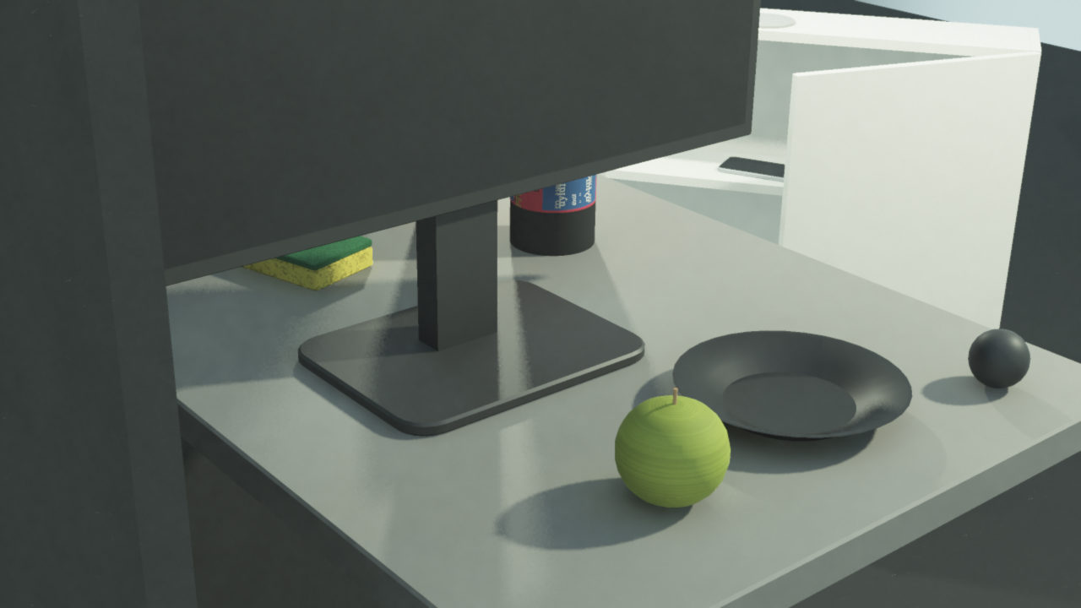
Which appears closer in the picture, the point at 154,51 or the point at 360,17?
the point at 154,51

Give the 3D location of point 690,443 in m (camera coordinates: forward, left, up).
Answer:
(0.871, -0.089, -0.083)

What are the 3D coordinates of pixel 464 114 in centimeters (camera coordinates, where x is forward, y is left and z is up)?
(101.2, 5.2, 13.0)

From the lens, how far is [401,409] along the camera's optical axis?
1.00m

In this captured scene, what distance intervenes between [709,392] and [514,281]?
236 millimetres

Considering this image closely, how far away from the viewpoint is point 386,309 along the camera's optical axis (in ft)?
3.85

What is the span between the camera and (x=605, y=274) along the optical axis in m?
1.25

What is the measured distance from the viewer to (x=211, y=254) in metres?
0.92

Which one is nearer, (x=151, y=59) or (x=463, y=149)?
(x=151, y=59)

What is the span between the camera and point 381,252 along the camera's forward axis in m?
1.28

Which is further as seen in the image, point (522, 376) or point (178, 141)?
point (522, 376)

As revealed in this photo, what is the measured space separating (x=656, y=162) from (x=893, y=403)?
66.56 inches

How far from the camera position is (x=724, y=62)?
3.810ft

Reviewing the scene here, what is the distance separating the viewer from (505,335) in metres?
1.11

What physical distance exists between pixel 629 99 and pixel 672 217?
281 mm

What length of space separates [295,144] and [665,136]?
331 mm

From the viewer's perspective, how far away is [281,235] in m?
0.95
